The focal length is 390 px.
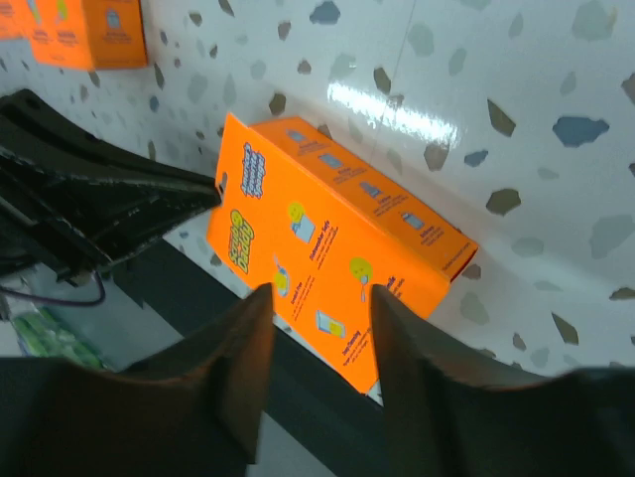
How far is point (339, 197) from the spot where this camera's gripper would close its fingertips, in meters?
0.056

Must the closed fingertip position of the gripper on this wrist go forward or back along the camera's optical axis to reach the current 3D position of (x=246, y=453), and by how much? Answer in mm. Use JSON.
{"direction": "back", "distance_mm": 60}

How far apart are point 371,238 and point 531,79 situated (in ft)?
0.308

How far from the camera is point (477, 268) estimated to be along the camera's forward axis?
0.670 feet

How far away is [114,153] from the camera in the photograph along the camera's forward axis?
0.232 metres

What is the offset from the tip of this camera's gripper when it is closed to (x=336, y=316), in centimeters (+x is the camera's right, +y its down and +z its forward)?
(0.8, 2.2, 7.0)

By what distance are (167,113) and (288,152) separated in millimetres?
171

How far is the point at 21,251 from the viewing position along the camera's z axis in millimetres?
222

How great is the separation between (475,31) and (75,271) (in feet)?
0.807

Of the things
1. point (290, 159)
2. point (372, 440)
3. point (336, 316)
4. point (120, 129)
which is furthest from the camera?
point (120, 129)

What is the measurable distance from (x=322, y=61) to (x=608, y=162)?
14.6 cm

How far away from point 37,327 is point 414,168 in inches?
31.47

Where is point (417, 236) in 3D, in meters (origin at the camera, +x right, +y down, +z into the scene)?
(0.043, -0.004, 0.184)

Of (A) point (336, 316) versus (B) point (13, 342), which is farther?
(B) point (13, 342)

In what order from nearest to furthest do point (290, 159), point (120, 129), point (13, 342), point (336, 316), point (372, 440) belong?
point (290, 159) → point (336, 316) → point (372, 440) → point (120, 129) → point (13, 342)

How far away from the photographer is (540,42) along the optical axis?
0.153 m

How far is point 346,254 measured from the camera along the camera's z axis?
19.7cm

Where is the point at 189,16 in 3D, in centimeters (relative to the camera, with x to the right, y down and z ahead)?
(-9.3, -15.5, 26.3)

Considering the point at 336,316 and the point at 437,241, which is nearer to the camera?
the point at 437,241

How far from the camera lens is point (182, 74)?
0.943 feet

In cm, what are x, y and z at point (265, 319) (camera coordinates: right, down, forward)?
(-1.8, 2.2, 11.7)

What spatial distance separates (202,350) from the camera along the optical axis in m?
0.083

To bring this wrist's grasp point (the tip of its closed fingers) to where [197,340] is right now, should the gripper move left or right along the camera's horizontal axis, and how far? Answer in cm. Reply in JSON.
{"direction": "left", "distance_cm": 2.8}

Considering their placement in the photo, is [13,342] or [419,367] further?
[13,342]

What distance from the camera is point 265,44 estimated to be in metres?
0.233

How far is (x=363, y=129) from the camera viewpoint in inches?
8.45

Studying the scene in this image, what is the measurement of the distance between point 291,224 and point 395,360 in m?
0.135
